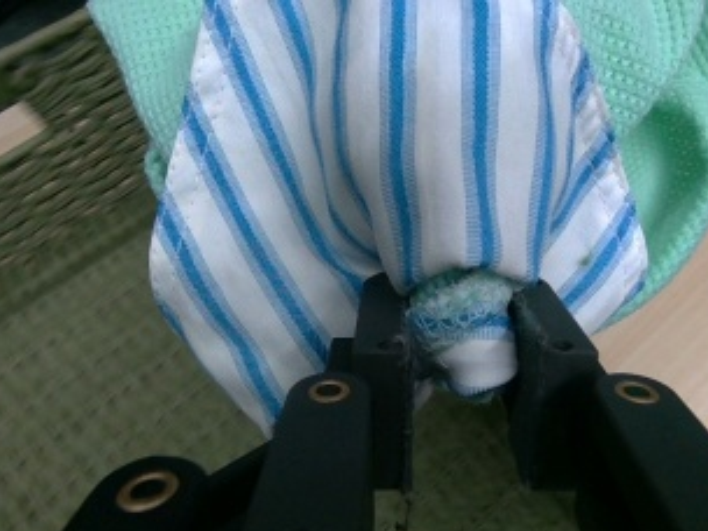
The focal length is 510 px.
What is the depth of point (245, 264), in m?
0.105
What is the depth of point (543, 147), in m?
0.086
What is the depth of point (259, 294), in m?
0.108
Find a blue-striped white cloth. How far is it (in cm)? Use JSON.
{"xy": [394, 147], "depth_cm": 8.2}
